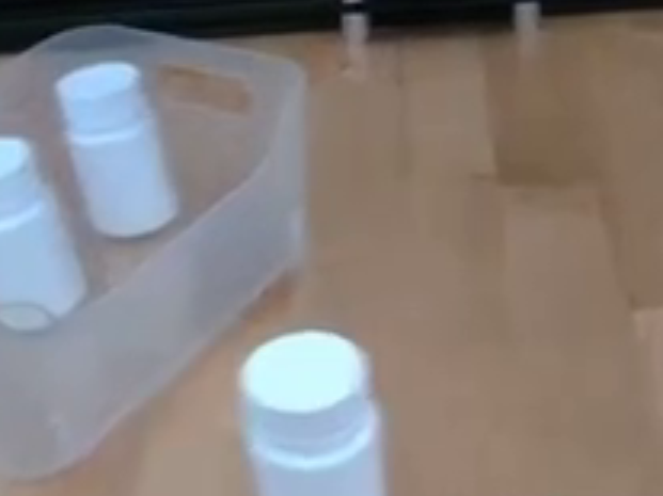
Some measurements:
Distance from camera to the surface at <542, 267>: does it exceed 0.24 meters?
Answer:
yes
